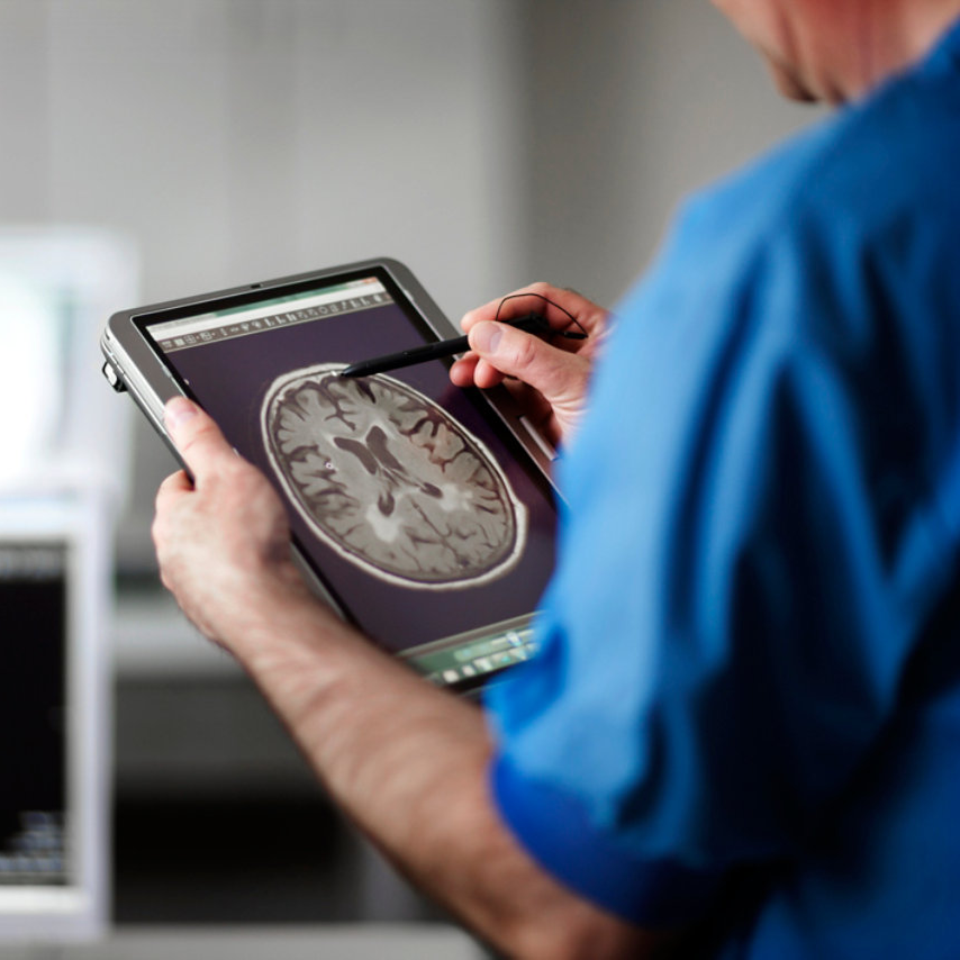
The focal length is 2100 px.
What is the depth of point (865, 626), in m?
0.862
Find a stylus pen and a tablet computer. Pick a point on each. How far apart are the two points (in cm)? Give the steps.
Stylus pen: pixel (450, 349), depth ~ 122.6 cm
Tablet computer: pixel (369, 453), depth ~ 116.4 cm
Difference across the image ~ 8.0 cm
Depth difference = 122.6 - 116.4 = 6.2 cm
Straight-line distance = sqrt(difference across the image**2 + depth difference**2) = sqrt(8.0**2 + 6.2**2) = 10.1 cm
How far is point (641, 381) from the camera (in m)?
0.879
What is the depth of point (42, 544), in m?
1.502
